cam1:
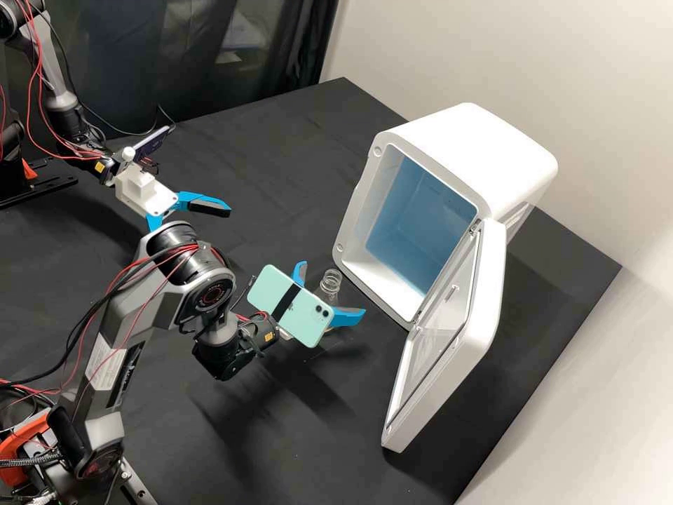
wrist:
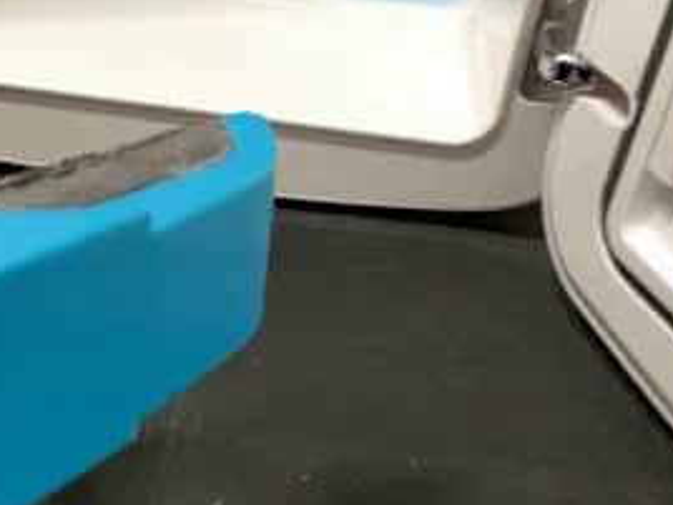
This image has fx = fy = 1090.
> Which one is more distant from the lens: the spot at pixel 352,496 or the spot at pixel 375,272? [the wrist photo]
The spot at pixel 375,272.
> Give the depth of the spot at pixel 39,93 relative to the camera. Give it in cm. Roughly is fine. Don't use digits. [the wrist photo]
Twenty-nine centimetres.
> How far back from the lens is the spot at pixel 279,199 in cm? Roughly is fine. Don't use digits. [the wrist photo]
Thirty-one centimetres.
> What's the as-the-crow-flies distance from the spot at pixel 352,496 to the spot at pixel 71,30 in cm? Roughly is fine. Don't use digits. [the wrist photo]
Seventeen centimetres.
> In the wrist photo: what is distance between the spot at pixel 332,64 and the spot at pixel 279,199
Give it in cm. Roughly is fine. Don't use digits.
Four centimetres.
